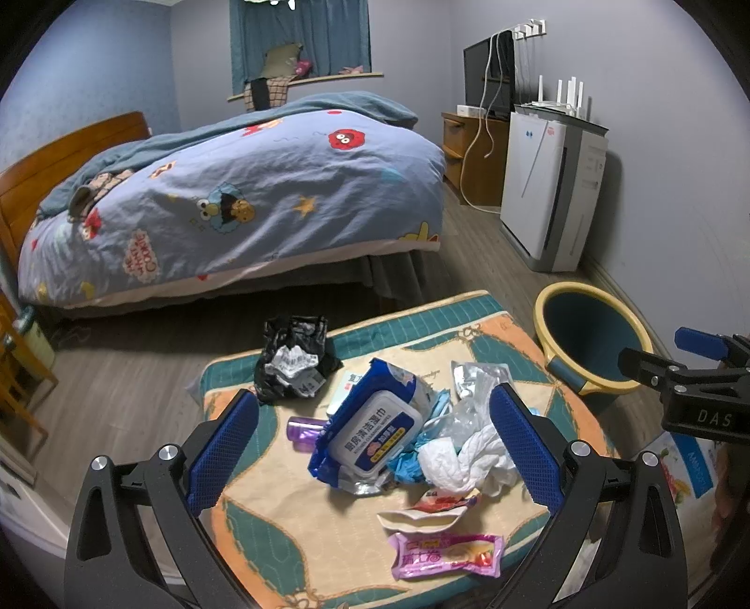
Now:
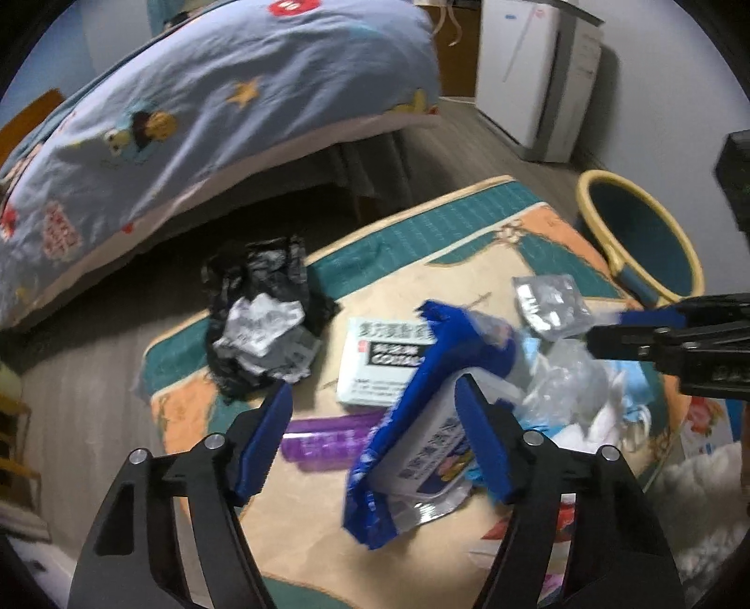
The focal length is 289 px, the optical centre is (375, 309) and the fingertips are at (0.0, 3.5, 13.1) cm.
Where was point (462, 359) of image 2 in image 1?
[380, 385]
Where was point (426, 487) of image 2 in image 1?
[361, 462]
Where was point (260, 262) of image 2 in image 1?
[299, 328]
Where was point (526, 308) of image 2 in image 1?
[457, 380]
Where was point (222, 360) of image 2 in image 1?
[267, 376]
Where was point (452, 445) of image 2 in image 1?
[375, 433]
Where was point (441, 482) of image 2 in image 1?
[371, 463]
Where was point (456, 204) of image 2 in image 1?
[435, 311]
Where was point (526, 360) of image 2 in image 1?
[437, 405]
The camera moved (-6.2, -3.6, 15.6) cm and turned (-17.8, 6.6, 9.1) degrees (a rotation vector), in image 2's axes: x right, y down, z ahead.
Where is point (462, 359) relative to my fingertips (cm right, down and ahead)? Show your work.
In image 1: (380, 385)
Lens distortion: small
With the camera's turn undone = (380, 385) rotated by (17.8, -6.6, -9.1) degrees = (351, 295)
Parallax in x = 351 - 462 = -111 px
Pixels from centre = 351 - 375 = -24 px
Depth = (focal length × move right - pixels from centre × move ahead) / parallax = (289 × (-6.2) - (-24) × 15.6) / (-111) = (-1791.8 - (-374.4)) / (-111) = -1417.4 / (-111) = 12.8 cm
Right of the camera ≈ 4.0 cm
Down from the camera ≈ 2.3 cm
Offset = (right, down, depth) - fingertips = (4.0, 2.3, 12.8) - (0.0, 3.5, 13.1) = (4.0, -1.2, -0.3) cm
Would the fingertips close on that exact spot? maybe
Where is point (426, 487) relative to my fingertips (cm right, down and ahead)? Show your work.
In image 1: (361, 462)
Lens distortion: large, but it has little effect on this depth
With the camera's turn undone = (361, 462) rotated by (17.8, -6.6, -9.1) degrees = (346, 364)
Parallax in y = 364 - 487 = -123 px
Pixels from centre = 364 - 309 = 55 px
Depth = (focal length × move down - pixels from centre × move ahead) / parallax = (289 × (-3.6) - 55 × 15.6) / (-123) = (-1040.4 - 858) / (-123) = -1898.4 / (-123) = 15.4 cm
Right of the camera ≈ 3.2 cm
Down from the camera ≈ 11.1 cm
Offset = (right, down, depth) - fingertips = (3.2, 11.1, 15.4) - (0.0, 3.5, 13.1) = (3.2, 7.6, 2.3) cm
Would the fingertips close on that exact spot? no
